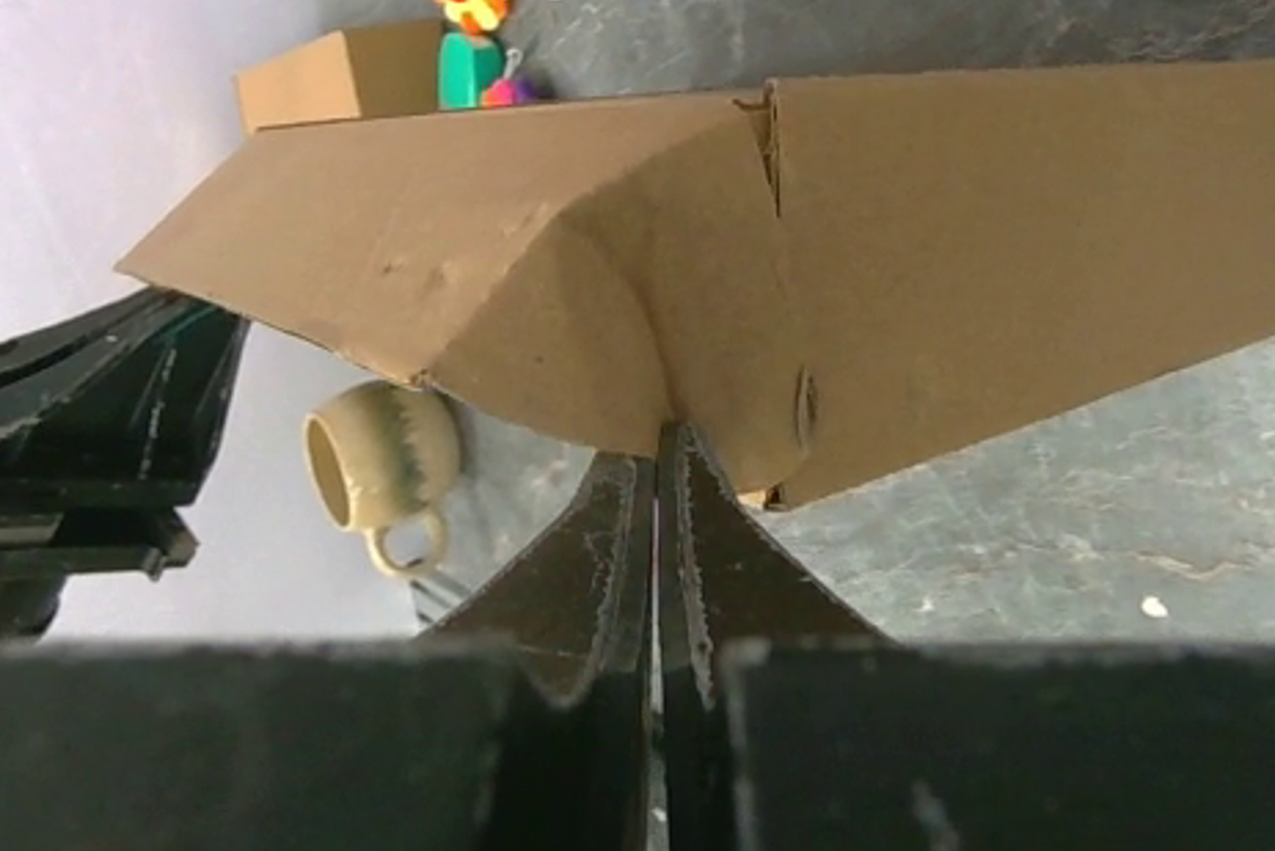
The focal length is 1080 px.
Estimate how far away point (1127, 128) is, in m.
0.189
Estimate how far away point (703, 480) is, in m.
0.115
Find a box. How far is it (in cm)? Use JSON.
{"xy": [860, 276], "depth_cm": 15.5}
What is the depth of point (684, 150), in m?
0.141
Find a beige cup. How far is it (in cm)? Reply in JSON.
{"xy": [384, 447], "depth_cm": 71.5}
